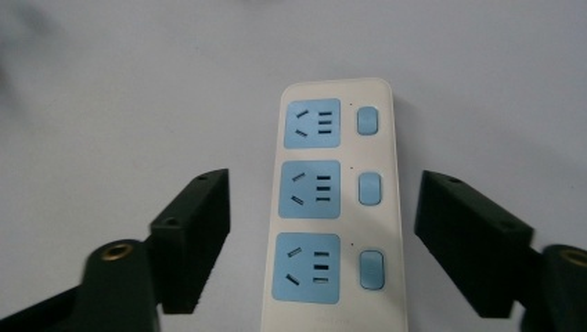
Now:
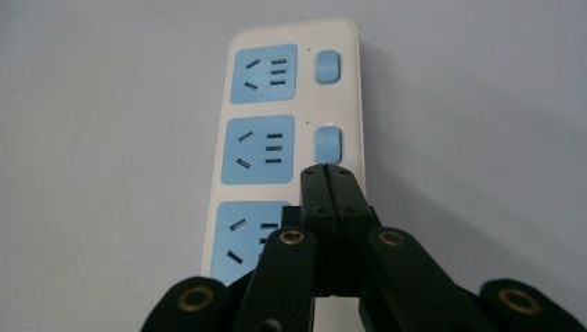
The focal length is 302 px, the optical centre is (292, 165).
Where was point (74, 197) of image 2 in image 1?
[135, 219]
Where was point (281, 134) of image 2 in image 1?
[329, 177]
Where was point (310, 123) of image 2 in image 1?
[354, 169]
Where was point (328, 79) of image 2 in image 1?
[368, 131]
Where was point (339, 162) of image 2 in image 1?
[378, 203]
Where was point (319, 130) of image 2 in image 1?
[361, 175]
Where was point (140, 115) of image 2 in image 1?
[194, 149]
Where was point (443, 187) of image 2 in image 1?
hidden
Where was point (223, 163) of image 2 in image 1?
[279, 199]
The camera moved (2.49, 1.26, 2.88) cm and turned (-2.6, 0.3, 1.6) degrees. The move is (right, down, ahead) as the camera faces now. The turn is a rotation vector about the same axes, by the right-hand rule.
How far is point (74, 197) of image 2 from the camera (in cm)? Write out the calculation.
In image 1: (135, 219)
Lens distortion: small
With the camera's turn undone = (135, 219) rotated by (2.6, -0.3, -1.6) degrees = (136, 209)
Parallax in x = 136 − 74 = 62 px
Pixels from centre = 136 − 292 = -156 px
Depth = (focal length × move right − pixels from centre × move ahead) / parallax = (302 × 2.49 − (-156) × 2.88) / 62 = (751.98 − (-449.28)) / 62 = 1201.26 / 62 = 19.4 cm
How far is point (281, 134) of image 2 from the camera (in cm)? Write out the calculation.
In image 1: (329, 177)
Lens distortion: small
With the camera's turn undone = (329, 177) rotated by (2.6, -0.3, -1.6) degrees = (327, 162)
Parallax in x = 327 − 281 = 46 px
Pixels from centre = 327 − 292 = 35 px
Depth = (focal length × move right − pixels from centre × move ahead) / parallax = (302 × 2.49 − 35 × 2.88) / 46 = (751.98 − 100.8) / 46 = 651.18 / 46 = 14.2 cm
